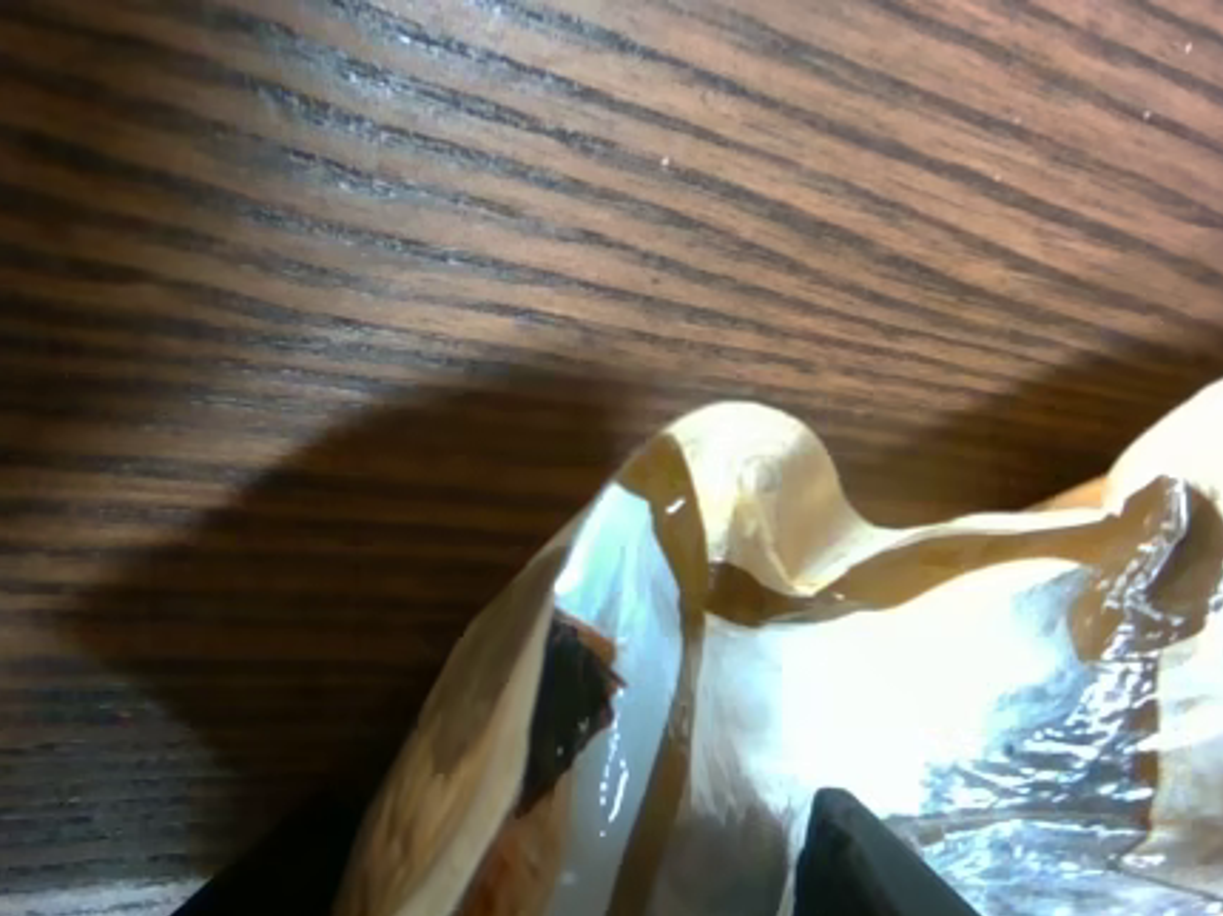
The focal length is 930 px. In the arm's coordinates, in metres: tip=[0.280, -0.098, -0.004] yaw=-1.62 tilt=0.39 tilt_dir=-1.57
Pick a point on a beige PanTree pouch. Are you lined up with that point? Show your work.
Beige PanTree pouch: pixel (1127, 687)
Spot straight below the gripper: (547, 841)
Error right in the picture: about 0.077 m
Error up in the picture: about 0.003 m
Picture right, in the arm's axes = (cos(yaw), sin(yaw)) = (cos(-1.62), sin(-1.62)) = (-0.049, -0.999)
Picture up, in the arm's axes = (-sin(yaw), cos(yaw)) = (0.999, -0.049)
Move = error right * picture right + error up * picture up = 0.077 * (-0.049, -0.999) + 0.003 * (0.999, -0.049) = (-0.001, -0.077) m
Target = tip + move = (0.280, -0.098) + (-0.001, -0.077) = (0.279, -0.175) m
Length of the move = sqrt((-0.001)^2 + (-0.077)^2) = 0.077 m
Lined up (within 0.02 m)? 0.077 >= 0.02, so no
